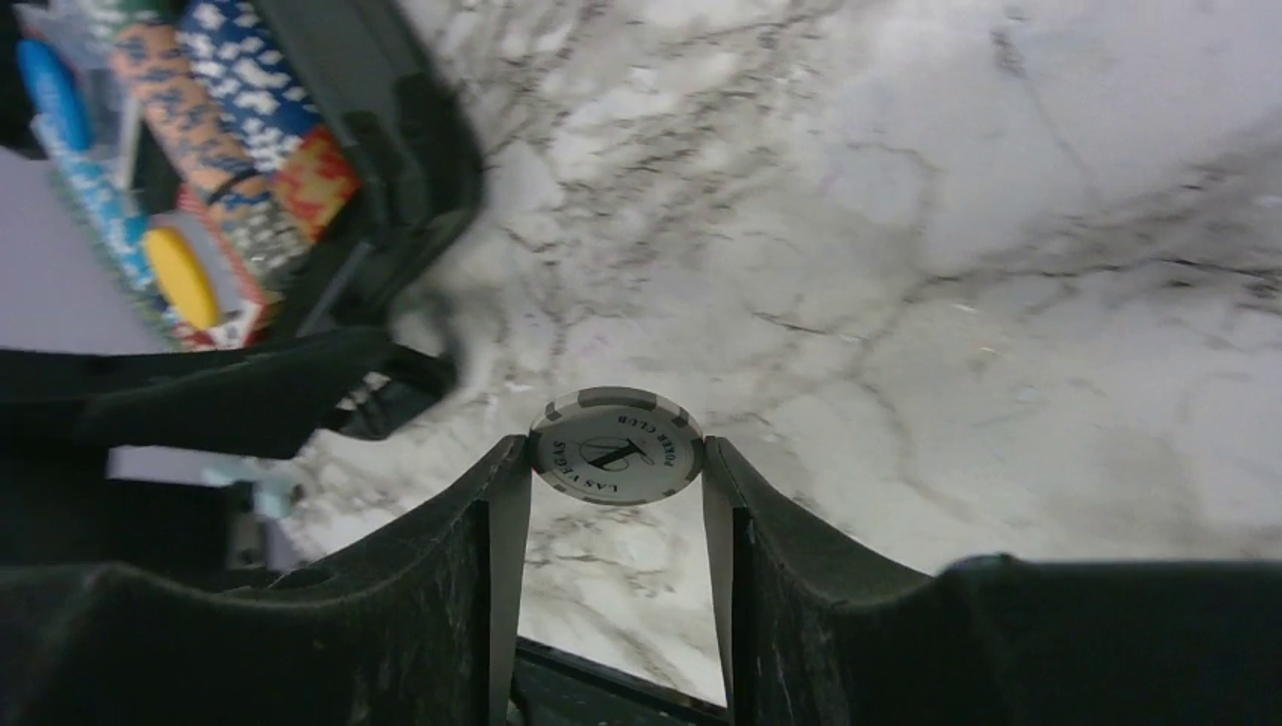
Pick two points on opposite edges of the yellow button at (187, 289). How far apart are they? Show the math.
Real size ≈ 4.7 cm
Edge pixels: (157, 229), (206, 326)
Size in the image = √((206 − 157)² + (326 − 229)²) = 109 px
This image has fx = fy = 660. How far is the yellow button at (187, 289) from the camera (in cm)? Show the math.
Depth = focal length × real size / size in the image = 660 × 4.7 / 109 = 28.5 cm
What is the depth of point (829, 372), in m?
0.203
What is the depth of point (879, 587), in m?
0.066
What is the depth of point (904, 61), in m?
0.155
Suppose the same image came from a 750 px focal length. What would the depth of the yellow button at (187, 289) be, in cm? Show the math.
Depth = focal length × real size / size in the image = 750 × 4.7 / 109 = 32.3 cm
